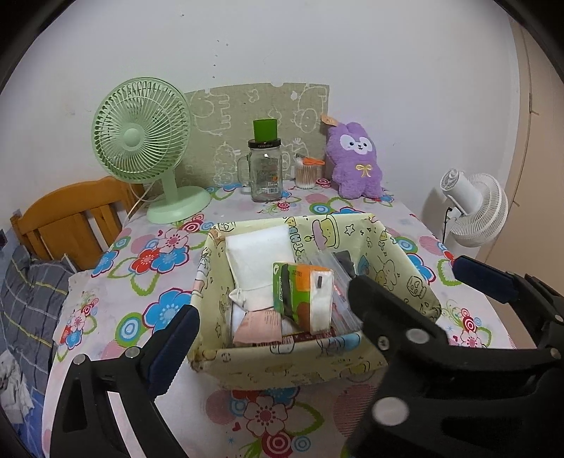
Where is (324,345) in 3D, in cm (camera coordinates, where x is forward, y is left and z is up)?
(12.1, -2.4, -6.0)

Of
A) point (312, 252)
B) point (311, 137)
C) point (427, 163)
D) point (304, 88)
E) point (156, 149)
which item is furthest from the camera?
point (427, 163)

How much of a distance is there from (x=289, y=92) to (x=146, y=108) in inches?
14.15

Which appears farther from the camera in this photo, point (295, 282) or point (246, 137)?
point (246, 137)

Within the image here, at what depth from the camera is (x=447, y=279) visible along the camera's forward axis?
0.920 ft

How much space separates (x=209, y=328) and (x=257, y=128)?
395mm

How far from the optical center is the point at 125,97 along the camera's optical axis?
0.227m

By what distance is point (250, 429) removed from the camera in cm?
14.4

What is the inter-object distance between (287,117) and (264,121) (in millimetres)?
146

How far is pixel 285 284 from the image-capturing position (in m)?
0.195

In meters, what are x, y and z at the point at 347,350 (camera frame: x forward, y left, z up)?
(0.128, -0.042, -0.069)

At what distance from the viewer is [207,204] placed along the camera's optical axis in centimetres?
49.1

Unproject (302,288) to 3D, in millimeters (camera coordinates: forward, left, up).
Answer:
(170, -14, -33)

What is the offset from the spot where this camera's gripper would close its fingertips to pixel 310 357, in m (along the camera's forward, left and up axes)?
(-0.007, -0.017, -0.035)

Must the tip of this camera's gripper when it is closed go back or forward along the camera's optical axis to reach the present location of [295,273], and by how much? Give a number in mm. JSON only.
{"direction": "forward", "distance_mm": 50}

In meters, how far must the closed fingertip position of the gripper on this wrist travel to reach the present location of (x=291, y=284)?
0.055

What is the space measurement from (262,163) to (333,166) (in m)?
0.200

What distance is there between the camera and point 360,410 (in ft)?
0.509

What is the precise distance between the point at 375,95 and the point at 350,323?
0.615 meters

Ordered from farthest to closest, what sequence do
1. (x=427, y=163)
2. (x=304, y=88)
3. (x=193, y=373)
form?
(x=427, y=163), (x=304, y=88), (x=193, y=373)

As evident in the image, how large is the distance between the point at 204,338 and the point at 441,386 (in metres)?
0.142

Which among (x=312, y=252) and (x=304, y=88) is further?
(x=304, y=88)

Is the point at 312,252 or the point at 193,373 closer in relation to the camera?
the point at 193,373

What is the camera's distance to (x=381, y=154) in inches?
23.08

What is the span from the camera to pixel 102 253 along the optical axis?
24.87 inches

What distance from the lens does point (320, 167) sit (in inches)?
23.65

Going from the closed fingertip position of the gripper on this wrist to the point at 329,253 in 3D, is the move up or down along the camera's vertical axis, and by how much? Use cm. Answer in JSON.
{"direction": "up", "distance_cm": 2.7}
